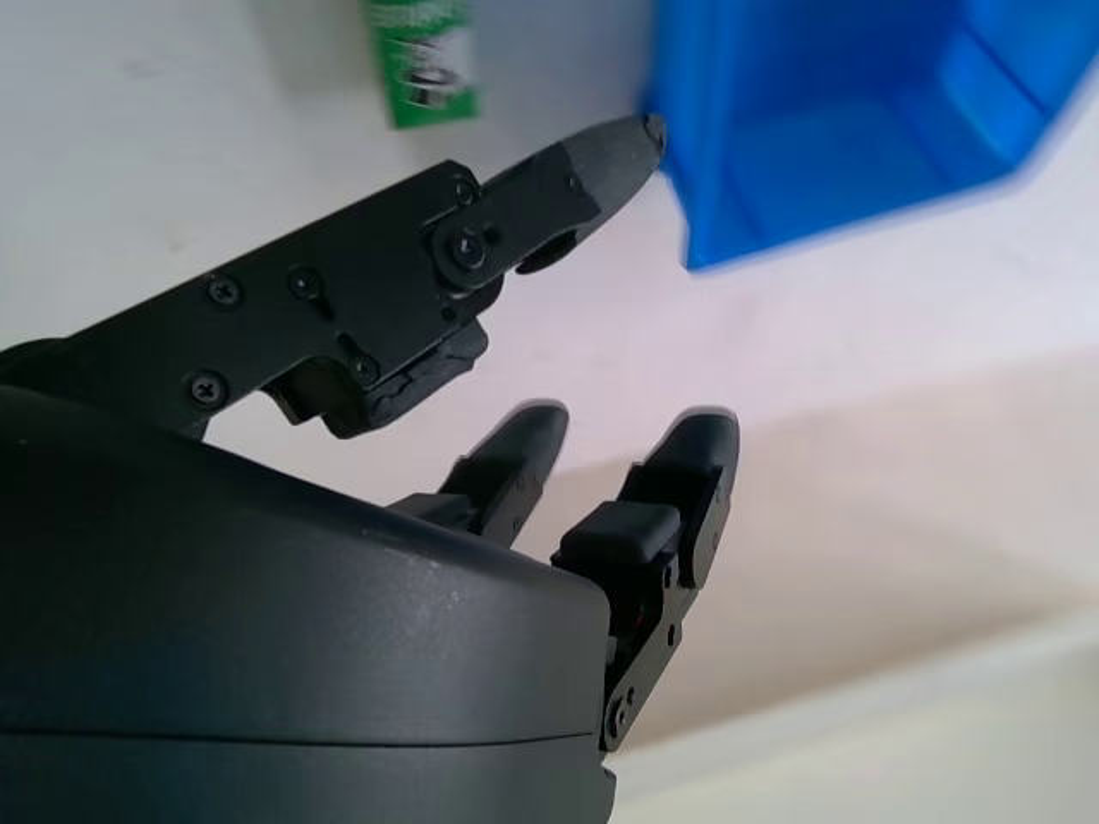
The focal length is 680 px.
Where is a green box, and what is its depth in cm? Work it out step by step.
Location: (423, 50)
Edge pixels: (381, 65), (473, 53)
Size in the image = √((473 - 381)² + (65 - 53)²) = 93 px
Real size ≈ 3.3 cm
Depth = focal length × real size / size in the image = 680 × 3.3 / 93 = 24.1 cm
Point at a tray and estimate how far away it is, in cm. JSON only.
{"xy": [857, 121], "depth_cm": 32.4}
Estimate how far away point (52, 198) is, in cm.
27.3
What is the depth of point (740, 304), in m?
0.469
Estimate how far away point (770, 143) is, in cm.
31.7
